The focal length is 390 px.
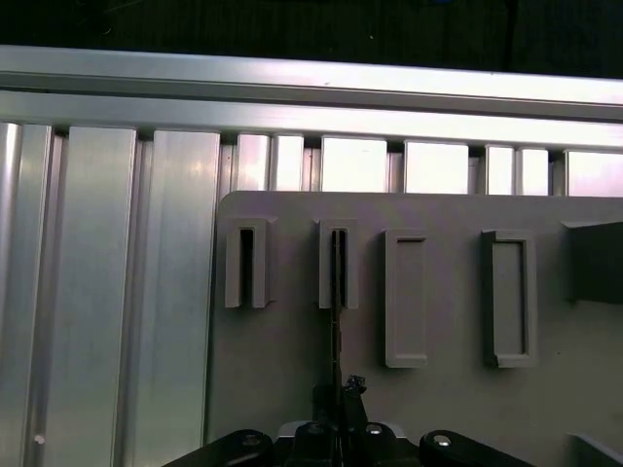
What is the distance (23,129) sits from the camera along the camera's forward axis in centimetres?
17.7

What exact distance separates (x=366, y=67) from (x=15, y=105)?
0.165 metres

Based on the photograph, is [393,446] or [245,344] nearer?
[393,446]

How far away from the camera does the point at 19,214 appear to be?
176 millimetres

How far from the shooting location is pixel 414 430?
0.560 ft

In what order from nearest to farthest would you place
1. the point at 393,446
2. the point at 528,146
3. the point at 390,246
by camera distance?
the point at 393,446, the point at 390,246, the point at 528,146

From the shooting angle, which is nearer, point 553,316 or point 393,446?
point 393,446

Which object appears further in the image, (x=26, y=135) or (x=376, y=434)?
(x=26, y=135)

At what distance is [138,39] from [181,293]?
1.025m

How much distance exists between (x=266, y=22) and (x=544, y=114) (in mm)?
964

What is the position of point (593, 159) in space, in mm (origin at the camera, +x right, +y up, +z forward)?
(138, 39, 186)

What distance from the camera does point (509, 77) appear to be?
186 millimetres

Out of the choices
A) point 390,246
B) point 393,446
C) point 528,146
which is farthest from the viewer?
point 528,146

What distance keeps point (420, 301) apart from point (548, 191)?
0.087 meters

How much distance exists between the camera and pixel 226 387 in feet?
0.559

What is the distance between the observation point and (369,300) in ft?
0.566

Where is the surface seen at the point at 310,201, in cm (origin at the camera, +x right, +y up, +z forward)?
(0.0, 1.7, 17.4)

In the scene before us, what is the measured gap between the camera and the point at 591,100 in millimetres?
187

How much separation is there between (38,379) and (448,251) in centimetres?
19.5

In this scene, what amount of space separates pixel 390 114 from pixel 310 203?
2.33 inches

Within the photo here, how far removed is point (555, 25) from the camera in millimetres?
1036

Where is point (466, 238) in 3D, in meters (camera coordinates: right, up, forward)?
(0.071, 0.000, 0.175)

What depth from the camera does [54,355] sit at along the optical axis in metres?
0.174
